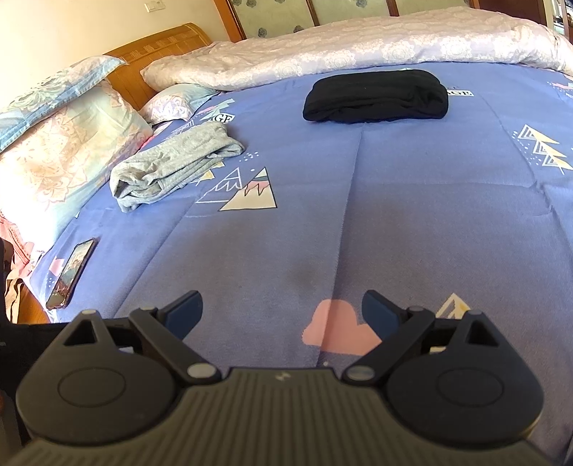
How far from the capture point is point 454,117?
346 mm

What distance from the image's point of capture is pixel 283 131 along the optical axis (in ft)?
1.527

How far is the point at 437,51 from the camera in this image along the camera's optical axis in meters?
0.530

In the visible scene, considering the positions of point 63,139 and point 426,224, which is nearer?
point 426,224

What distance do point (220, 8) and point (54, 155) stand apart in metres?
1.932

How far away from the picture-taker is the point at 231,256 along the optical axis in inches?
10.83

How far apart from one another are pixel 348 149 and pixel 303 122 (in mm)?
152

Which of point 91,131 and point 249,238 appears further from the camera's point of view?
point 91,131

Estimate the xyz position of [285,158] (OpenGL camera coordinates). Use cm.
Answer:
(-0.2, 11.0, -39.0)

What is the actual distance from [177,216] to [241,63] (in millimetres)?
907

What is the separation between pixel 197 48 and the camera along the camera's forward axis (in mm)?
1305

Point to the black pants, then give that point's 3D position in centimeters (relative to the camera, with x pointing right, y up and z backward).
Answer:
(377, 96), at (14.7, 21.8, -37.6)

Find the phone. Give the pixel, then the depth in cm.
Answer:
[70, 274], 34.6 cm

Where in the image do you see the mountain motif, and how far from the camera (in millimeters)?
(247, 190), 357 millimeters

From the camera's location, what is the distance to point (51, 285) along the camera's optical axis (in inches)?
13.72

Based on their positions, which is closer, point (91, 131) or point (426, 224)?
point (426, 224)

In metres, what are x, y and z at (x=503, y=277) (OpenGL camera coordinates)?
(0.177, -0.036, -0.163)

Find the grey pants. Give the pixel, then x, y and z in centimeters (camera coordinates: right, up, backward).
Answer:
(175, 165), at (-19.1, 11.6, -42.6)

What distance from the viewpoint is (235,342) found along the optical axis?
0.202 meters

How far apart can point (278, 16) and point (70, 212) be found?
2.012m

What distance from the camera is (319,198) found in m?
0.300
